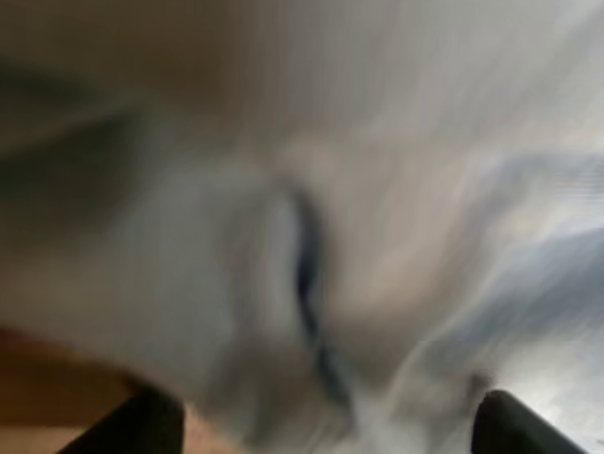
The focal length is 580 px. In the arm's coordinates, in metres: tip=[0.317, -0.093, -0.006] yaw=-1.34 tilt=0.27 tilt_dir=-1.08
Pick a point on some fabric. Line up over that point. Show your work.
Fabric: at (530, 189)
Spot straight below the gripper: (317, 389)
Gap right in the picture ≈ 0.037 m
Gap up in the picture ≈ 0.034 m
Picture right, in the arm's axes = (cos(yaw), sin(yaw)) = (cos(-1.34), sin(-1.34)) = (0.229, -0.973)
Picture up, in the arm's axes = (-sin(yaw), cos(yaw)) = (0.973, 0.229)
Move = gap right × picture right + gap up × picture up = 0.037 × (0.229, -0.973) + 0.034 × (0.973, 0.229) = (0.042, -0.028) m
New position = tip + move = (0.317, -0.093) + (0.042, -0.028) = (0.359, -0.121) m
Length of the move = √(0.042² + (-0.028)²) = 0.050 m
Lined up before moving (within 0.02 m)? 0.050 ≥ 0.02, so no
